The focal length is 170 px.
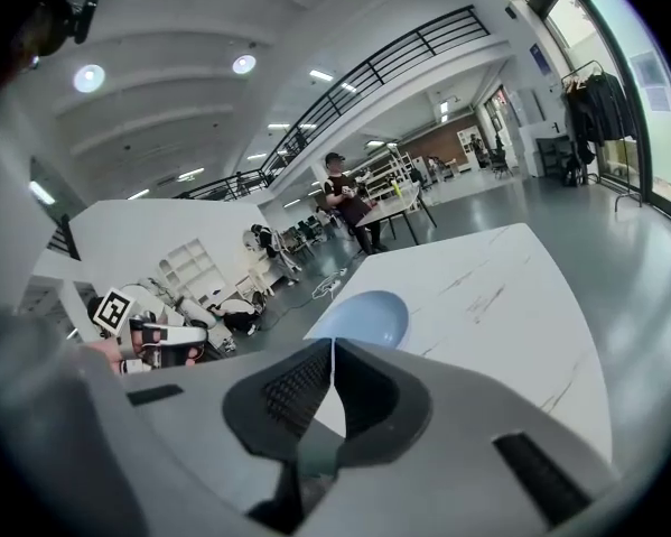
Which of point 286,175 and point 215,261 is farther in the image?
point 286,175

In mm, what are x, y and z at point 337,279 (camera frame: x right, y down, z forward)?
(36, 182, 2736)

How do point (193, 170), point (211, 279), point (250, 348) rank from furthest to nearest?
point (193, 170) → point (211, 279) → point (250, 348)

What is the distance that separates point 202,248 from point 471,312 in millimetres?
4018

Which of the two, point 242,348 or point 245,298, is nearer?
point 242,348

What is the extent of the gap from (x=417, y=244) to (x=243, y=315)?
2699 millimetres

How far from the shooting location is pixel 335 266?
3.35 metres

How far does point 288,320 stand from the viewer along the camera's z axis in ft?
7.76

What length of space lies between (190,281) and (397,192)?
12.721ft

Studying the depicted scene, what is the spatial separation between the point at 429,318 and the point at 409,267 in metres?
0.27

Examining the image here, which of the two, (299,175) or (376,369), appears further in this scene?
(299,175)

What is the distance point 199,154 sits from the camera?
13.820ft

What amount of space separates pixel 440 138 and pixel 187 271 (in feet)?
25.07

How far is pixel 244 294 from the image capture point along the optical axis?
10.605 ft

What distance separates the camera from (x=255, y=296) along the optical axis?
328.3cm

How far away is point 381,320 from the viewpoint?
0.45m

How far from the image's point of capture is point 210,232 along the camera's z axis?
10.066ft

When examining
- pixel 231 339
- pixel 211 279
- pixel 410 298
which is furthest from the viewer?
pixel 211 279

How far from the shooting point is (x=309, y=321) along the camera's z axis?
6.854 ft

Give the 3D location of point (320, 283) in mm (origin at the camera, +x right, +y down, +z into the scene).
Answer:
(-256, 257, 2959)

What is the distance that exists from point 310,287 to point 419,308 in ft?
8.85

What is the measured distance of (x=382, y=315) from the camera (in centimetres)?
45.5

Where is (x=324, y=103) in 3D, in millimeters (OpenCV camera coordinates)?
(-305, -4366, 3350)
